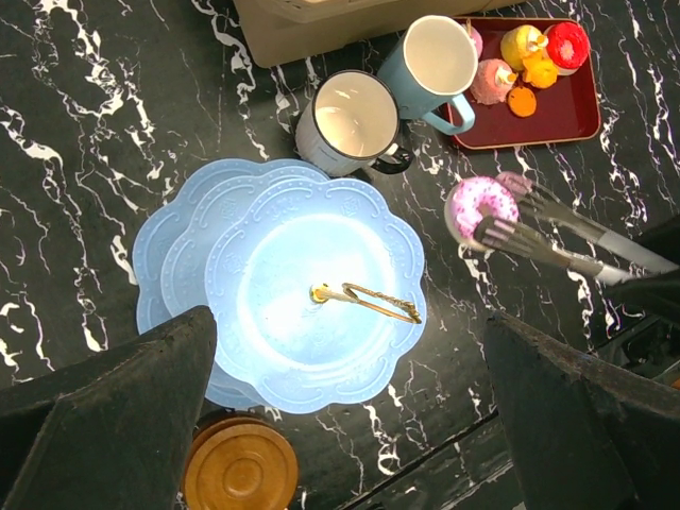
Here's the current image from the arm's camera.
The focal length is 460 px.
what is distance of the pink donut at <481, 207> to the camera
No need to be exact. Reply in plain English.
402 millimeters or so.

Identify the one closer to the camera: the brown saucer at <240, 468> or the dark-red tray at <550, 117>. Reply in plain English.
Pretty sure it's the brown saucer.

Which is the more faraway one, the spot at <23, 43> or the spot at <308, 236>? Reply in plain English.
The spot at <23, 43> is farther.

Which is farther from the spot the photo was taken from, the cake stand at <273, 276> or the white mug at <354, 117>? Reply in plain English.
The white mug, by depth.

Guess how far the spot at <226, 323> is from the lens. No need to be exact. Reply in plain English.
280 millimeters, roughly.

